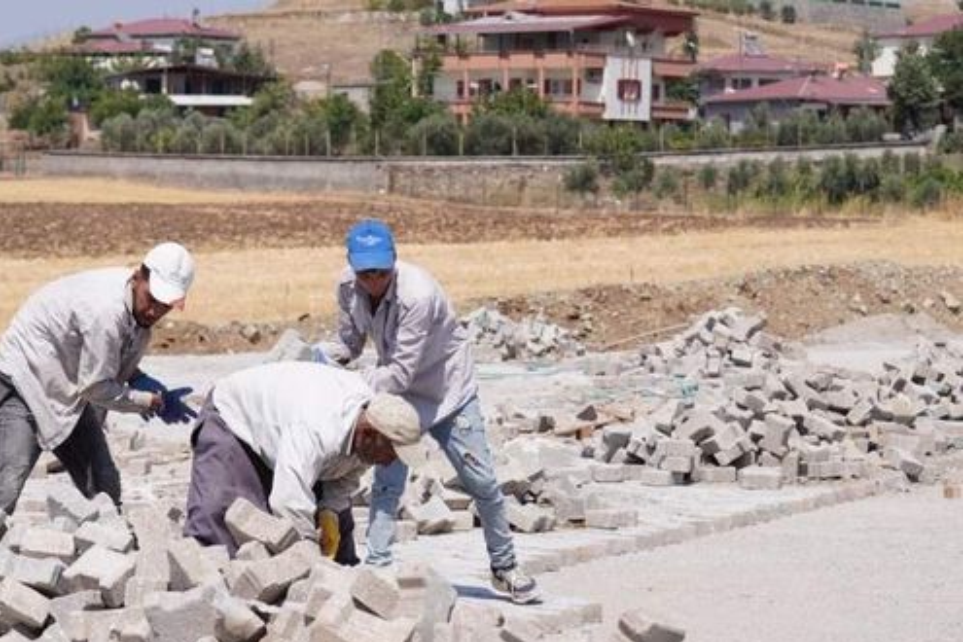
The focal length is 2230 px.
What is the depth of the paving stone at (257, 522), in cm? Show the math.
Edge pixels: (226, 511), (290, 545)
Real size ≈ 26.3 cm
Size in the image = √((290 − 226)² + (545 − 511)²) = 72 px
Depth = focal length × real size / size in the image = 2230 × 26.3 / 72 = 814.6 cm
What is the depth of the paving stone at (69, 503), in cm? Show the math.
Edge pixels: (45, 507), (97, 508)
Real size ≈ 21.5 cm
Size in the image = √((97 − 45)² + (508 − 507)²) = 52 px
Depth = focal length × real size / size in the image = 2230 × 21.5 / 52 = 922.0 cm
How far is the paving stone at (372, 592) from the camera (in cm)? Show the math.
Edge pixels: (352, 584), (400, 601)
Real size ≈ 16.7 cm
Size in the image = √((400 − 352)² + (601 − 584)²) = 51 px
Depth = focal length × real size / size in the image = 2230 × 16.7 / 51 = 730.2 cm
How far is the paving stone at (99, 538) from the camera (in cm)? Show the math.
Edge pixels: (73, 536), (133, 537)
Real size ≈ 23.4 cm
Size in the image = √((133 − 73)² + (537 − 536)²) = 60 px
Depth = focal length × real size / size in the image = 2230 × 23.4 / 60 = 869.7 cm
